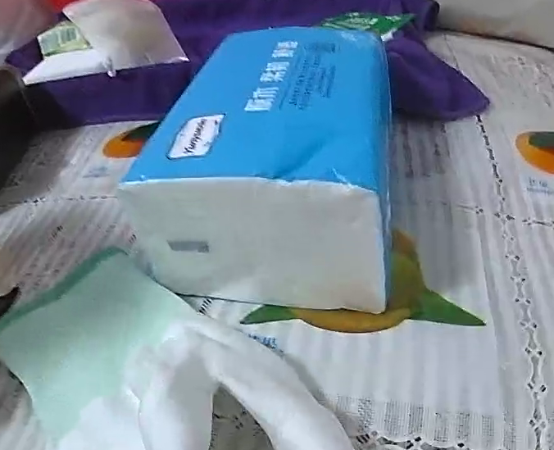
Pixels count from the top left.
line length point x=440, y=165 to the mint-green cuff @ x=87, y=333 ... 188 mm
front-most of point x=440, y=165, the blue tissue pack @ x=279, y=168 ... the blue tissue pack @ x=279, y=168
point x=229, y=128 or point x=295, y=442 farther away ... point x=229, y=128
